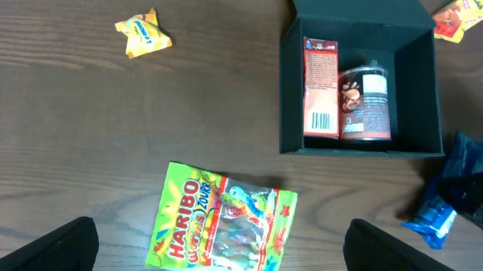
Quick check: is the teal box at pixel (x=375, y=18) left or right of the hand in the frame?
right
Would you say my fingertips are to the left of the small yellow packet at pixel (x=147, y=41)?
no
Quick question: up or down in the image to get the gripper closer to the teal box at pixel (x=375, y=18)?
up
